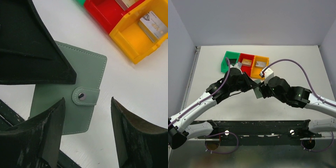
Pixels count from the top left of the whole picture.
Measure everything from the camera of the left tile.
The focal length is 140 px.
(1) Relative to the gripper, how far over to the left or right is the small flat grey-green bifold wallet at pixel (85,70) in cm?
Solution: 0.3 left
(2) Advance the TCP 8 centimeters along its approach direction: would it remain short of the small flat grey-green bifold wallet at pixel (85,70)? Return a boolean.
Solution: false
